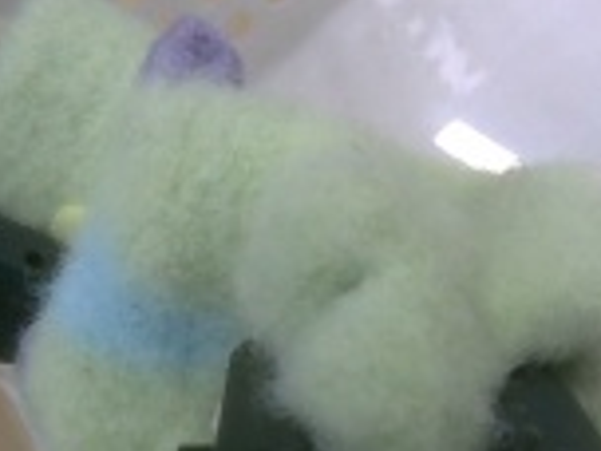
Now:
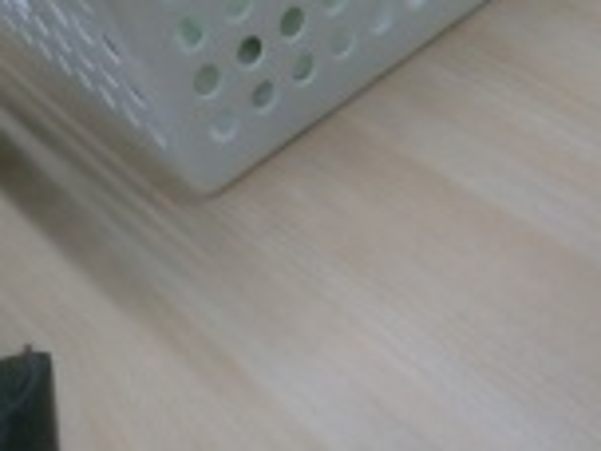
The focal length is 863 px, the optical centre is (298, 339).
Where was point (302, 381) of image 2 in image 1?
out of view
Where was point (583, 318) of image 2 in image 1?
out of view
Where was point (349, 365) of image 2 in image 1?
out of view
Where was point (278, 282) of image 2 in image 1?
out of view
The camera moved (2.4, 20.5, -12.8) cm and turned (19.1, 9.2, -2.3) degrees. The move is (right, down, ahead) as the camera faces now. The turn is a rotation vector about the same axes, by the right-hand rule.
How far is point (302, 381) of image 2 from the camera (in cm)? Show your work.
Match in image 1: out of view, so can't triangulate
Depth by eye ~ 21.2 cm
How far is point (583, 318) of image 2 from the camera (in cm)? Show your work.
Match in image 1: out of view, so can't triangulate
Depth by eye ~ 20.4 cm
